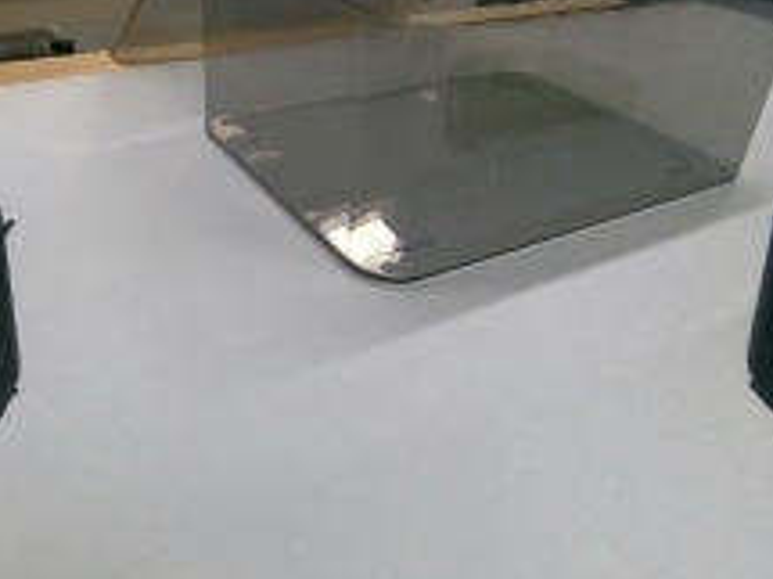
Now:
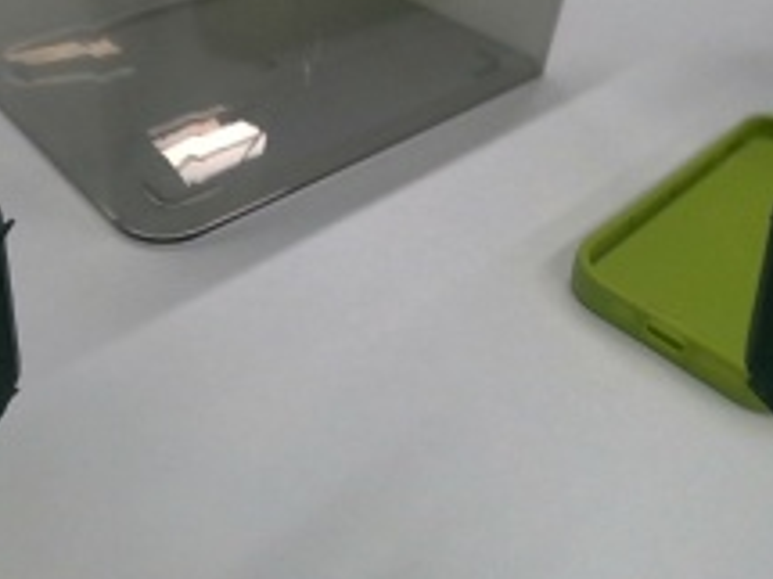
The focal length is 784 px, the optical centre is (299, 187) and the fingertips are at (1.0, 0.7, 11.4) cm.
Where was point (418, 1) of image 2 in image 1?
[608, 107]
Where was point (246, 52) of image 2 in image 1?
[453, 134]
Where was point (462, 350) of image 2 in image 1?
[670, 406]
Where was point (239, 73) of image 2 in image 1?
[450, 150]
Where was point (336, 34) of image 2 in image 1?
[531, 127]
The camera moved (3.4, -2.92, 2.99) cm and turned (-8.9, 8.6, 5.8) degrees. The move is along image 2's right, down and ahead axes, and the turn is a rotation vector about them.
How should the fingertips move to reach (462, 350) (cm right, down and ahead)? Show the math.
In image 1: (670, 406)
Lens distortion: small
Without the rotation = (670, 406) rotated by (8.9, -8.6, -5.8) degrees = (539, 241)
Shift in y = 241 − 350 = -109 px
Pixels from centre = 241 − 187 = 54 px
Depth = (focal length × move down − pixels from centre × move ahead) ÷ shift = (784 × (-2.92) − 54 × 2.99) ÷ (-109) = (-2289.28 − 161.46) ÷ (-109) = -2450.74 ÷ (-109) = 22.5 cm
Right of the camera = (x − centre x) × depth ÷ focal length = (462 − 299) × 22.5 ÷ 784 = 4.7 cm
Down from the camera = (y − centre y) × depth ÷ focal length = (350 − 187) × 22.5 ÷ 784 = 4.7 cm
From the fingertips = (right, down, depth) − fingertips = (4.7, 4.7, 22.5) − (1.0, 0.7, 11.4) = (3.7, 4.0, 11.1) cm
Between the fingers? no
